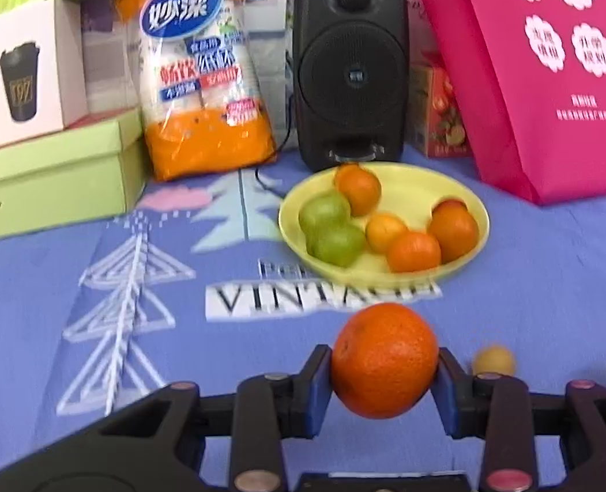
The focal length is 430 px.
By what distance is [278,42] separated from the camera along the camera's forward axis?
1.833ft

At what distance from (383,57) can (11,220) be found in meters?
0.476

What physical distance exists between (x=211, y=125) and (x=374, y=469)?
0.423 metres

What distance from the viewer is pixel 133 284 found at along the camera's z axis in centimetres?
34.2

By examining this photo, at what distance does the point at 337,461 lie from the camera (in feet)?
0.665

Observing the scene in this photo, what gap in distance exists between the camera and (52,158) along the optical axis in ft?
1.315

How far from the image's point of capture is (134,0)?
43.7 cm

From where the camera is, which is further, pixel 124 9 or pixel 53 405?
pixel 124 9

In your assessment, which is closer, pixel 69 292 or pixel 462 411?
pixel 462 411

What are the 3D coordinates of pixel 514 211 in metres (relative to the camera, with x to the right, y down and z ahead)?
(0.223, -0.038, 0.416)

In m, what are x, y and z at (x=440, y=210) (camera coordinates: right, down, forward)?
(0.118, -0.031, 0.356)

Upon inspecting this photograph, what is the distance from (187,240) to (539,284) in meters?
0.319

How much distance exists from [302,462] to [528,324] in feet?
0.620

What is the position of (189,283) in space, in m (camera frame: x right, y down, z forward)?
(-0.093, 0.030, 0.343)

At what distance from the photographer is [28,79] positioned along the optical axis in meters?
0.401

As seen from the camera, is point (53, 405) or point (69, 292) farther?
point (69, 292)

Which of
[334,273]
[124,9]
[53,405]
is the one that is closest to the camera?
[53,405]

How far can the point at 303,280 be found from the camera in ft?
1.123

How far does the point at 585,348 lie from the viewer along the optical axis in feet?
0.809

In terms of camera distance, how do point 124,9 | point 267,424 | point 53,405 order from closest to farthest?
point 267,424
point 53,405
point 124,9

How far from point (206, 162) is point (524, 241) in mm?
370

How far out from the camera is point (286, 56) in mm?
568

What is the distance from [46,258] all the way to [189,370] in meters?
0.233
